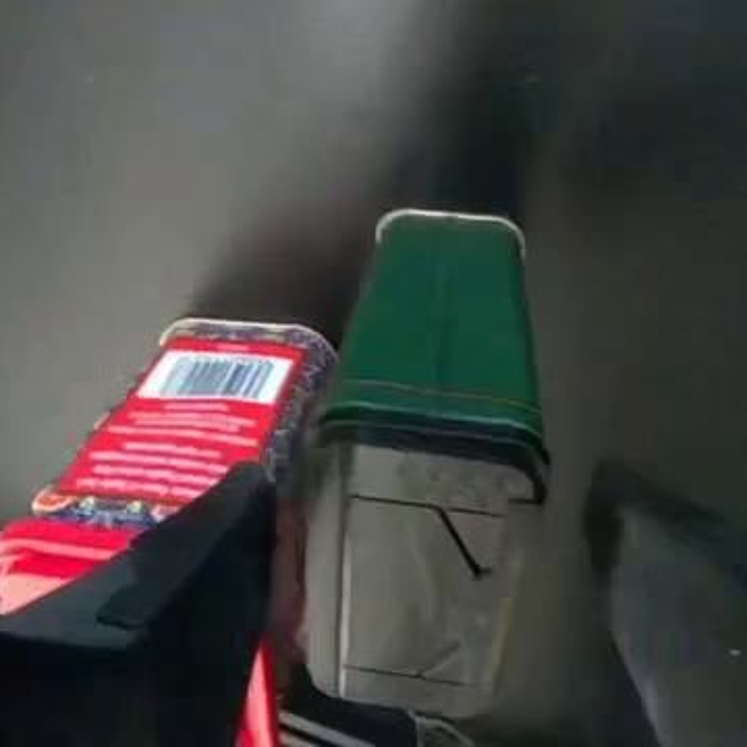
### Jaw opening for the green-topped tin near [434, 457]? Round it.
3 centimetres

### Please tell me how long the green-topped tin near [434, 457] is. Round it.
10 centimetres

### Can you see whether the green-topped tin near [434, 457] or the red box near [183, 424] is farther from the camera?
the red box

